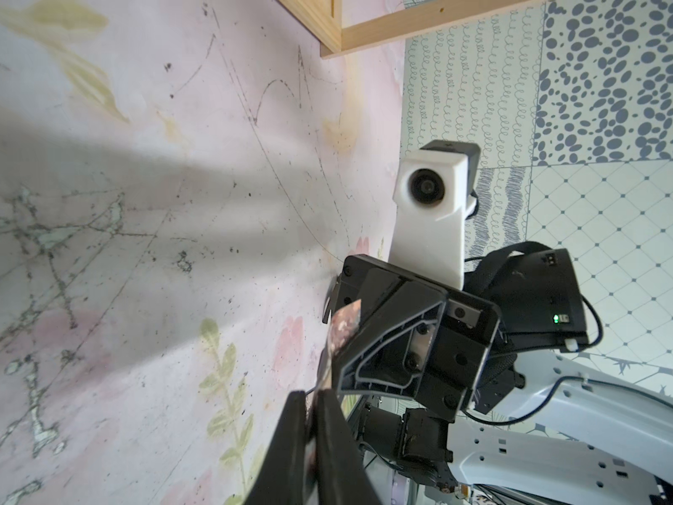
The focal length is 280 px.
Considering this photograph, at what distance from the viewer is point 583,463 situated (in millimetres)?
348

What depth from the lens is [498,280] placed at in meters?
0.23

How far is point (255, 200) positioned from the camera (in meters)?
0.21

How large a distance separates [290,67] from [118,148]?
0.565ft

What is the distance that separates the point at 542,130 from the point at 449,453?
1.965 feet

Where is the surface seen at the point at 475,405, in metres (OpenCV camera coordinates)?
(0.130, 0.135, 0.285)

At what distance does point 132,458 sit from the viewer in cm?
14.1

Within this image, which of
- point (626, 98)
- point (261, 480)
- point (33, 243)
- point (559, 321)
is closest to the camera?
point (261, 480)

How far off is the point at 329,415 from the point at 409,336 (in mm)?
98

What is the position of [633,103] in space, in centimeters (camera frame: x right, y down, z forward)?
(53.7, -25.5, 56.1)

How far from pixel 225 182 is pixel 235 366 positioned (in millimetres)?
127

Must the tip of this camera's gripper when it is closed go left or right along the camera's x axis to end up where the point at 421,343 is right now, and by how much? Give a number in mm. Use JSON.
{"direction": "right", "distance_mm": 58}

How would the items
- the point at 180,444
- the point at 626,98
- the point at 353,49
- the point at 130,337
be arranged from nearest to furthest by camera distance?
1. the point at 130,337
2. the point at 180,444
3. the point at 353,49
4. the point at 626,98

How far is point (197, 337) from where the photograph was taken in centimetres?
17.4

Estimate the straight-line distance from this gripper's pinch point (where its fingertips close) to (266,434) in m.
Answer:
0.20

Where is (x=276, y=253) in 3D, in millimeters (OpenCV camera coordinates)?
(-54, 0, 246)

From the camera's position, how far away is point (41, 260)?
101 millimetres

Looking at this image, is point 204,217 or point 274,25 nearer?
point 204,217

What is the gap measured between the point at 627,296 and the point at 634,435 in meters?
0.44

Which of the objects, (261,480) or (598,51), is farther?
(598,51)

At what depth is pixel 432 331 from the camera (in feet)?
0.56

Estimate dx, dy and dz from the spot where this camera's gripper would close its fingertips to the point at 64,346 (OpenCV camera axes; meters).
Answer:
(-0.106, -0.011, 0.014)

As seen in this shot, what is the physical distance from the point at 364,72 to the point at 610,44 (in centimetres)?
50.7

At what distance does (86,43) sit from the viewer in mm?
108

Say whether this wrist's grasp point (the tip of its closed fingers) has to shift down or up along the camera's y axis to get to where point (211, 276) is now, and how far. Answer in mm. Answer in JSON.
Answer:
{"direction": "up", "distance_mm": 34}

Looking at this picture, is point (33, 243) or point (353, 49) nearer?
point (33, 243)

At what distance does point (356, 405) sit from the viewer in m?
0.49
